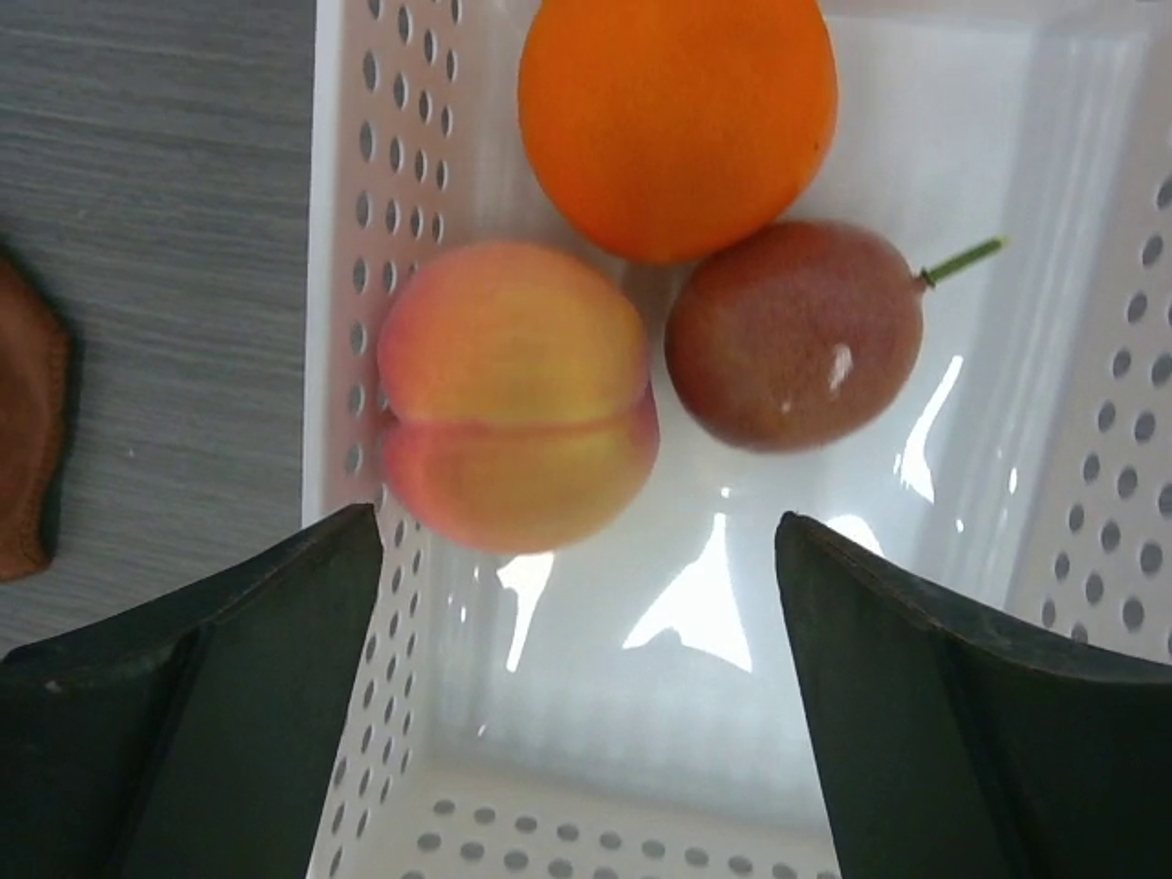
Q: in this photo, which way does the peach located at column 522, row 438 have to slide to end up at the brownish-maroon fruit located at column 795, row 328: right or left?
A: right
Q: Could you check if the brownish-maroon fruit located at column 795, row 328 is to the left or right of the white slotted basket located at column 579, row 709 in this image?
A: right
Q: Is the peach located at column 522, row 438 too wide for a 3cm grip? Write 1 for yes and 0 for no.
A: 1
Q: Does the peach located at column 522, row 438 need to move down or up in the image so that it reaches the white slotted basket located at column 579, row 709?
A: down
Q: On screen, must the white slotted basket located at column 579, row 709 move down or up to reach the brownish-maroon fruit located at column 795, row 328?
A: up
Q: Seen from the camera, does the brownish-maroon fruit located at column 795, row 328 appear closer or farther than the white slotted basket located at column 579, row 709?
A: closer
Q: Tell me whether the peach located at column 522, row 438 has to head closer to the camera or farther from the camera to reach the white slotted basket located at column 579, row 709.
A: farther
